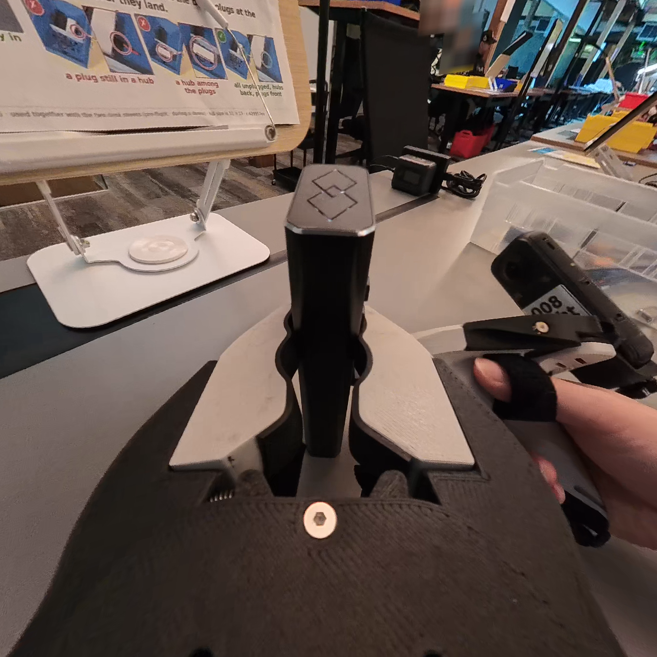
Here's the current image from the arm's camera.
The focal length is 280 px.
<question>Could you work out the distance between the spot at pixel (x=273, y=514) and the spot at pixel (x=191, y=242)?
A. 25.3 inches
B. 14.6 inches</question>
<answer>B</answer>
<question>How much is the distance from the spot at pixel (x=634, y=142) to the spot at pixel (x=2, y=227)?
A. 21.4 inches
B. 72.3 inches
C. 132.7 inches
D. 39.3 inches</question>
<answer>C</answer>
<question>what depth is the spot at pixel (x=634, y=142) at
A. 51.2 inches
B. 117.5 inches
C. 77.6 inches</question>
<answer>A</answer>
<question>As seen in the photo, which lies farther from the camera: the spot at pixel (x=191, y=242) or the spot at pixel (x=77, y=8)?
A. the spot at pixel (x=77, y=8)
B. the spot at pixel (x=191, y=242)</question>
<answer>B</answer>
<question>Distance of the spot at pixel (x=11, y=230) from the lens?
A. 105.3 inches
B. 62.8 inches
C. 37.5 inches</question>
<answer>B</answer>
<question>How far are the spot at pixel (x=11, y=230) and the spot at pixel (x=77, y=8) from each other?
A. 88.4 inches
B. 47.2 inches
C. 25.2 inches</question>
<answer>A</answer>
